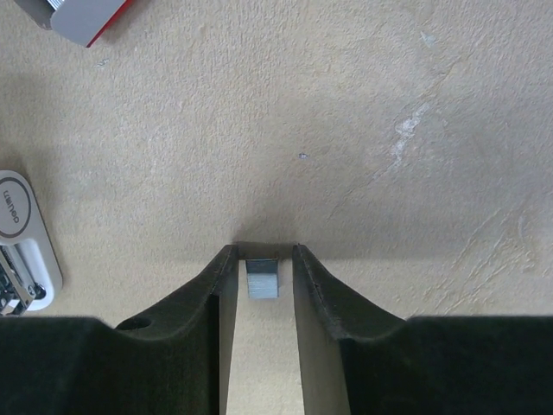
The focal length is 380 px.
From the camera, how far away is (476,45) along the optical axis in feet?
0.38

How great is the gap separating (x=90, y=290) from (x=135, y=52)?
10.4 cm

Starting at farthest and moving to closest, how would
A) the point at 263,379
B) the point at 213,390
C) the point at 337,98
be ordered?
the point at 263,379
the point at 337,98
the point at 213,390

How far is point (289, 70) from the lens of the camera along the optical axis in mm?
120

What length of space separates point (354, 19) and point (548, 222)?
0.11m

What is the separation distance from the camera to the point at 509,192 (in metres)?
0.14

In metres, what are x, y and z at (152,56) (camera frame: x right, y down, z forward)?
(-0.039, -0.047, 0.117)

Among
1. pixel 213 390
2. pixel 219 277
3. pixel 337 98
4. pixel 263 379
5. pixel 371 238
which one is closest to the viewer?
pixel 213 390

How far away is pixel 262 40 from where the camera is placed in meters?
0.12

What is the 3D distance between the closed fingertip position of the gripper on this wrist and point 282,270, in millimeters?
14

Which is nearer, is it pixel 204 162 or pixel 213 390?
pixel 213 390

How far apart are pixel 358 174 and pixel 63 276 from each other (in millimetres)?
130

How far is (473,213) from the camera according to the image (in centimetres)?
14.6

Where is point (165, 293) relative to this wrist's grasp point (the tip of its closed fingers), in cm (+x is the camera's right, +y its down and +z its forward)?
(-4.4, 2.0, 1.4)

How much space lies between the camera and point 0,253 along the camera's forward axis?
13.0 cm

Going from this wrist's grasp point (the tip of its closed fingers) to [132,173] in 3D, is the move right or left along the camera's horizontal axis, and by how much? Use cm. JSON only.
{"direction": "left", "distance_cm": 4.8}

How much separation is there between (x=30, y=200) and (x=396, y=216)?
13.8 cm

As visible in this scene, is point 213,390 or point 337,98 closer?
point 213,390

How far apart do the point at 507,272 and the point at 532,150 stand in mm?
55

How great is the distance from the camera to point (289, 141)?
131mm

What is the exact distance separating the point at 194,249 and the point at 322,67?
0.277 ft

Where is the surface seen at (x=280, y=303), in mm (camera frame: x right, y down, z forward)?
(2, 43, 167)

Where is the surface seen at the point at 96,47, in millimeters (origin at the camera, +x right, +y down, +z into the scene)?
(-56, -50, 116)

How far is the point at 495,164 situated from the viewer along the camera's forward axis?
0.14 m

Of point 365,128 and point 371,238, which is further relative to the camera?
point 371,238

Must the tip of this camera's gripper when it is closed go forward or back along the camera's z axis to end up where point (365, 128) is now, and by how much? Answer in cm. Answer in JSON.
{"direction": "back", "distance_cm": 2.0}

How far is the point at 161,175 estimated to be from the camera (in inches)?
5.38
